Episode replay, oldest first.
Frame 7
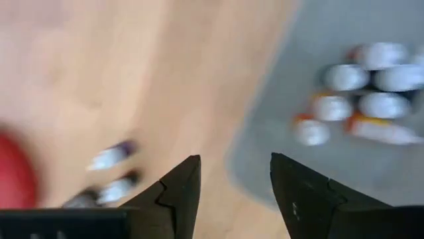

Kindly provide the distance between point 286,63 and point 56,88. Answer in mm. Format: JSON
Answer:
{"result_mm": 243}
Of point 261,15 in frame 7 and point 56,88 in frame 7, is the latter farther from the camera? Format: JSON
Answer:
{"result": true}
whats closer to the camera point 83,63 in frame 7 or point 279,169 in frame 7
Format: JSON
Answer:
{"result": "point 279,169 in frame 7"}
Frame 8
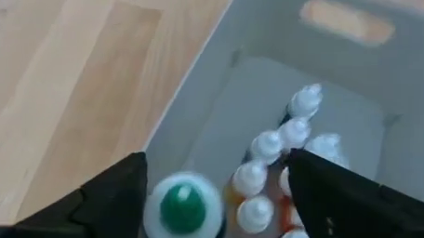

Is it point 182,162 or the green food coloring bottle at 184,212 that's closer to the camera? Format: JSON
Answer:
{"result": "green food coloring bottle at 184,212"}
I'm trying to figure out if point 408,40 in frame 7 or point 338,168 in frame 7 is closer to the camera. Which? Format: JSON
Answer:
{"result": "point 408,40 in frame 7"}
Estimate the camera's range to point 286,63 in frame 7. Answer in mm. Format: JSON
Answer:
{"result_mm": 181}
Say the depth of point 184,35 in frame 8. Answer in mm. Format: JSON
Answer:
{"result_mm": 264}
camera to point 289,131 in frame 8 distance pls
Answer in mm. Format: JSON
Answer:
{"result_mm": 188}
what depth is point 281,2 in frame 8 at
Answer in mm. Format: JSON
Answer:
{"result_mm": 208}
